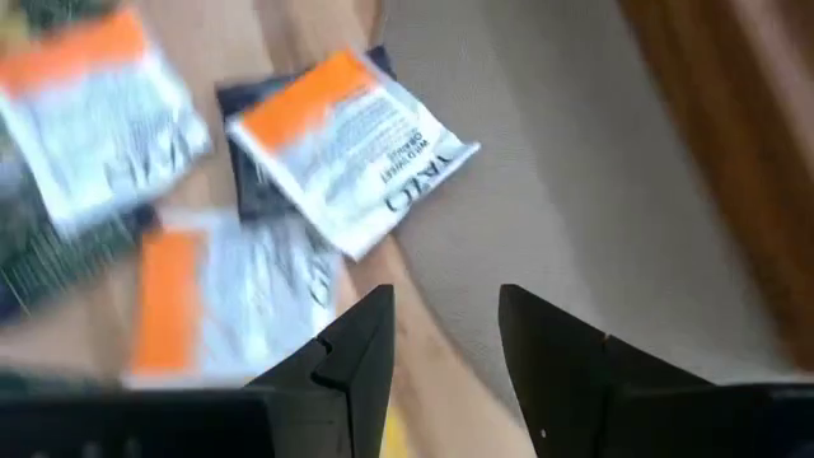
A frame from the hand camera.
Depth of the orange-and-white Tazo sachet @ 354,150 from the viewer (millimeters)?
166 mm
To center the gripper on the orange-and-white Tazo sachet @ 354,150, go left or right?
left
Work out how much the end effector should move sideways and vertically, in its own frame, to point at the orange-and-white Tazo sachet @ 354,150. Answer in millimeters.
left by 34 mm, up by 27 mm
